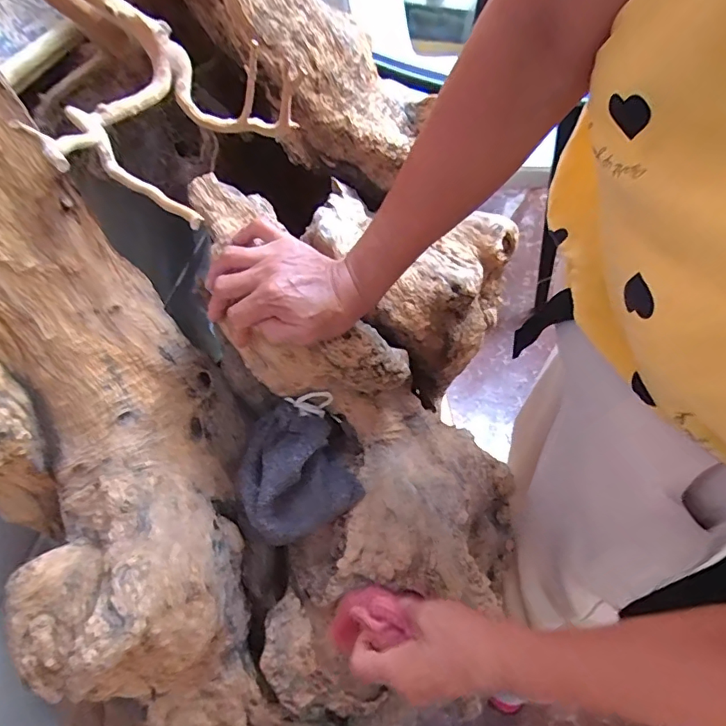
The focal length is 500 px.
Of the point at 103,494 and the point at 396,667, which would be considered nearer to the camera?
the point at 396,667

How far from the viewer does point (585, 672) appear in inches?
12.34

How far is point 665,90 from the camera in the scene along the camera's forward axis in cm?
23.4

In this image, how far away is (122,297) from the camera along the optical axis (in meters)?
0.42

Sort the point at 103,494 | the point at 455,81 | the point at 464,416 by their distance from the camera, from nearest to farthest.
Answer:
1. the point at 455,81
2. the point at 103,494
3. the point at 464,416

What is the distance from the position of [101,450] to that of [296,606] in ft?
0.79

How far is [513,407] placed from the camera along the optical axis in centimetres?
127.2

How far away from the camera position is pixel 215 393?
50.9 cm

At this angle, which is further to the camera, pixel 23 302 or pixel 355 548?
pixel 355 548

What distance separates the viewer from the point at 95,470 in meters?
0.43

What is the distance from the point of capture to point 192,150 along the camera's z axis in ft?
1.83

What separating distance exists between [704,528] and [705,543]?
12 mm

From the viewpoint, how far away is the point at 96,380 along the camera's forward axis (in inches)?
16.28

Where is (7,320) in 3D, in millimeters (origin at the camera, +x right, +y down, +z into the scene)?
(-265, -31, 371)

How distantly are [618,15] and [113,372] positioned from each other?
16.73 inches

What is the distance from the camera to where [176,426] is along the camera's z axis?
476 mm

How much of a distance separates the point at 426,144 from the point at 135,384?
0.31 m

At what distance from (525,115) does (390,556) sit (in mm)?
374

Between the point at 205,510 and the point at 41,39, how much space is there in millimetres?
485

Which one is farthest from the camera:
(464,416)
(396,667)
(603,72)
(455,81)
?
(464,416)

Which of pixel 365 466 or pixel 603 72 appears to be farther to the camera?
pixel 365 466

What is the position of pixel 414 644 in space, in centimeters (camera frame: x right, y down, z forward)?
(3.8, 20.7, 36.5)

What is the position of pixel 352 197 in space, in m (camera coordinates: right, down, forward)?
(-0.011, -0.166, 0.499)
